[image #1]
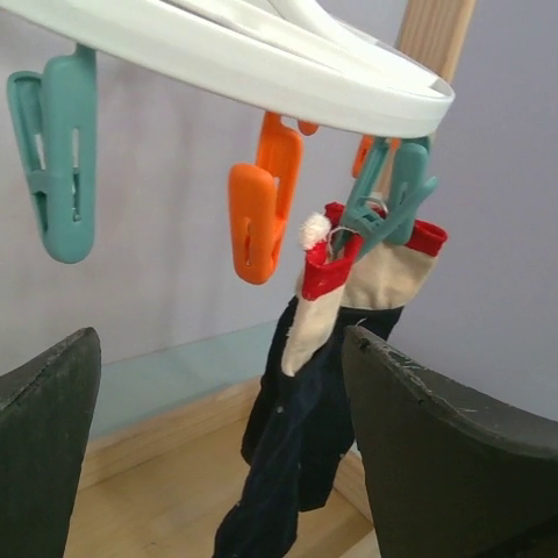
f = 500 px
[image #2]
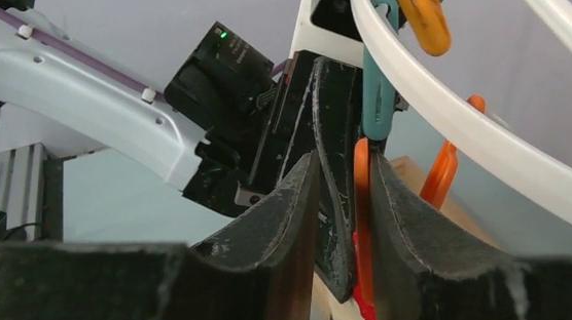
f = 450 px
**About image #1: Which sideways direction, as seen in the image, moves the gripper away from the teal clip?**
Right

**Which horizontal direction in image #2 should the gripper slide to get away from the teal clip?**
Left

